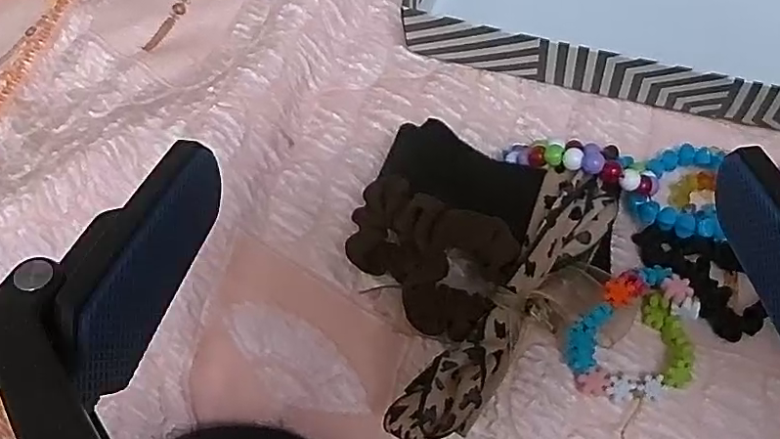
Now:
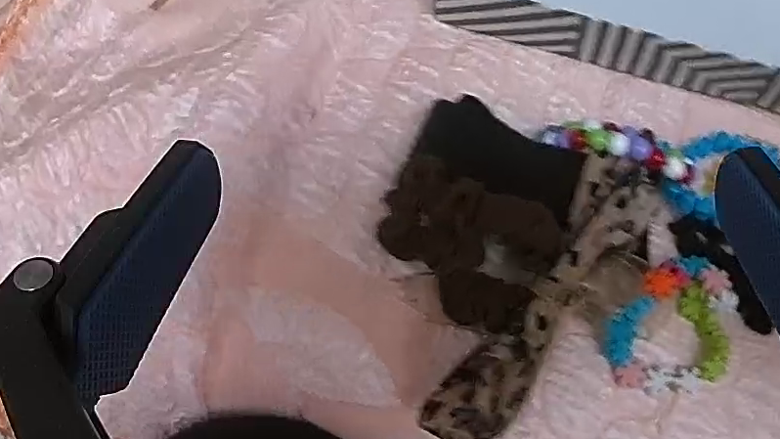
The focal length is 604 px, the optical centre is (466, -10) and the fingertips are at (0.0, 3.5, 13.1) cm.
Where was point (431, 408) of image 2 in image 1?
[394, 412]
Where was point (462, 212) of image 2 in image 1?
[420, 226]
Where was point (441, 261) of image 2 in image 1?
[407, 275]
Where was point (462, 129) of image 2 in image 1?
[427, 151]
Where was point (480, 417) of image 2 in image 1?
[435, 418]
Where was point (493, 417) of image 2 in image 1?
[446, 418]
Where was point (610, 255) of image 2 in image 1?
[566, 266]
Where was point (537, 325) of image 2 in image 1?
[496, 332]
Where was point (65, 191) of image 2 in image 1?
[63, 217]
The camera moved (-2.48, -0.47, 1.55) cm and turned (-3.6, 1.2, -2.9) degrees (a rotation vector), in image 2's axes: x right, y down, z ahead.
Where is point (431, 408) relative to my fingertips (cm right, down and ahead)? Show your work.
Match in image 1: (394, 412)
Lens distortion: too large to triangulate
Depth by eye ≈ 17.5 cm
Right of the camera ≈ -1.2 cm
Down from the camera ≈ 14.7 cm
Offset = (right, down, depth) − fingertips = (-1.2, 14.7, 17.5) − (0.0, 3.5, 13.1) = (-1.2, 11.2, 4.4) cm
Between the fingers? no
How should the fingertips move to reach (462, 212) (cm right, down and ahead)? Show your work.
Match in image 1: (420, 226)
Lens distortion: small
With the camera's turn undone = (420, 226) rotated by (3.6, -1.2, 2.9) degrees = (398, 181)
Shift in x = 398 − 462 = -64 px
Pixels from centre = 398 − 466 = -68 px
Depth = (focal length × move right − pixels from centre × move ahead) ÷ shift = (604 × (-2.48) − (-68) × 1.55) ÷ (-64) = (-1497.92 − (-105.4)) ÷ (-64) = -1392.52 ÷ (-64) = 21.8 cm
Right of the camera ≈ -0.1 cm
Down from the camera ≈ 8.4 cm
Offset = (right, down, depth) − fingertips = (-0.1, 8.4, 21.8) − (0.0, 3.5, 13.1) = (-0.1, 4.9, 8.7) cm
Between the fingers? no
